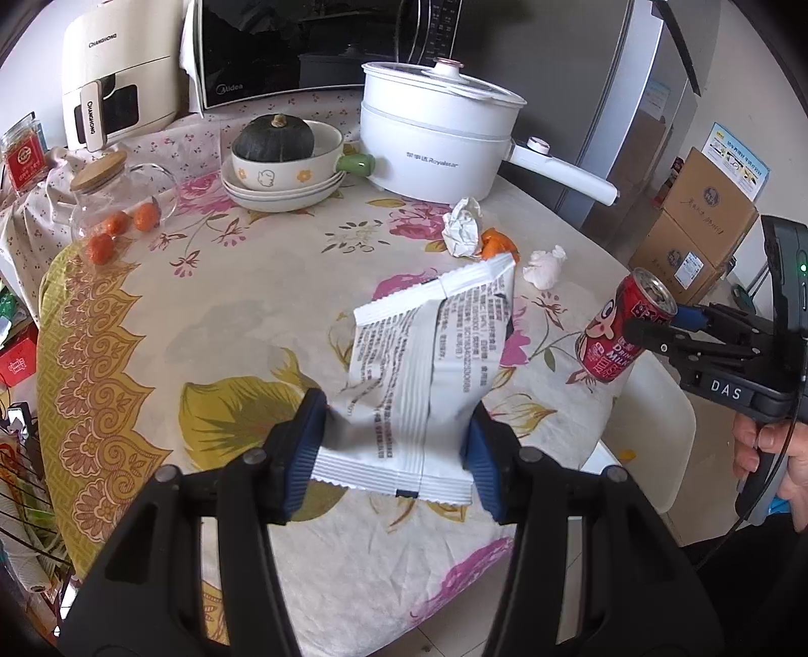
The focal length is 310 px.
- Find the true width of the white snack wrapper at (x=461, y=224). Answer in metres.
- Approximately 0.038 m.
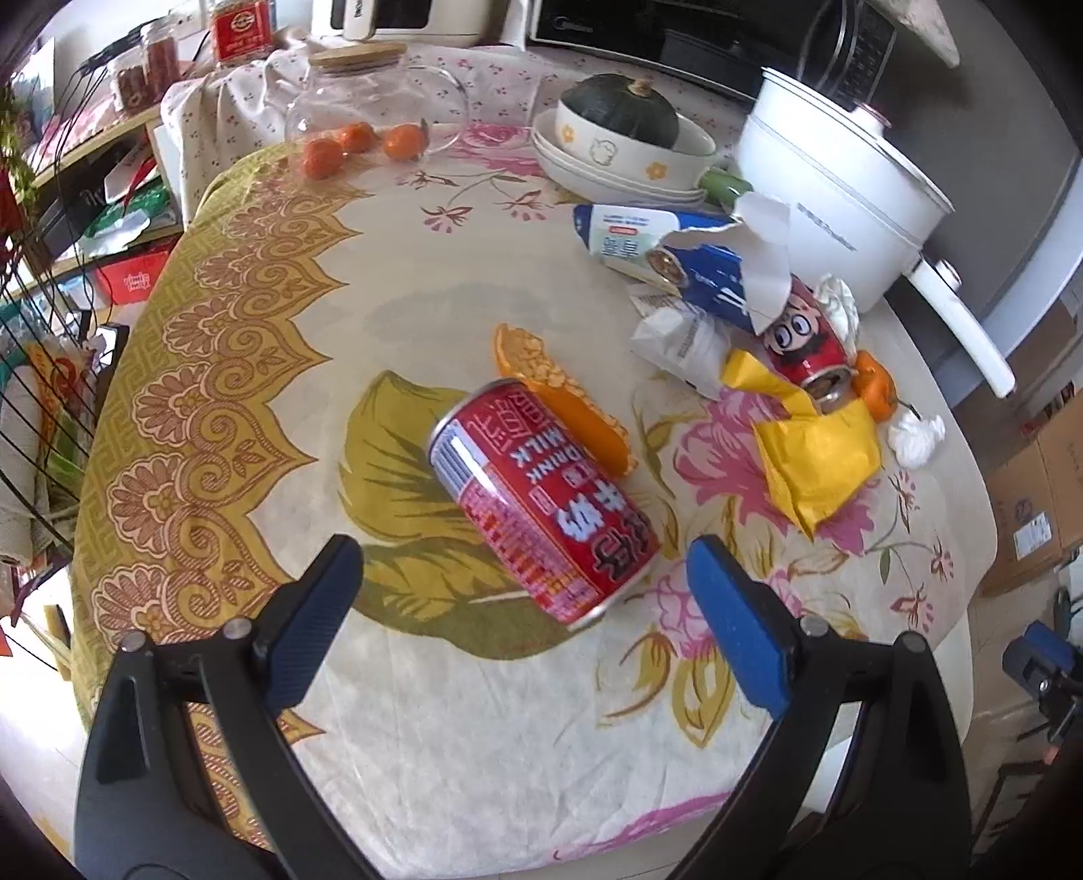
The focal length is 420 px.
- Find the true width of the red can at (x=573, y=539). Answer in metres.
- Approximately 0.047 m.
